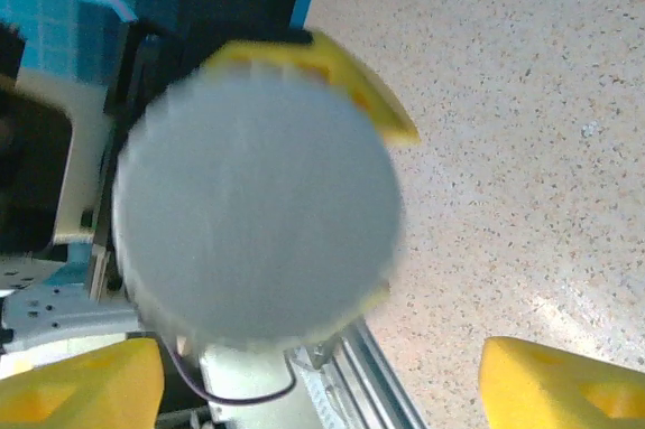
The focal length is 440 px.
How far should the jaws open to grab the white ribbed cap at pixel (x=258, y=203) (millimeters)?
about 42 mm
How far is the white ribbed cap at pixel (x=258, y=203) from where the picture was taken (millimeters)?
about 64 mm
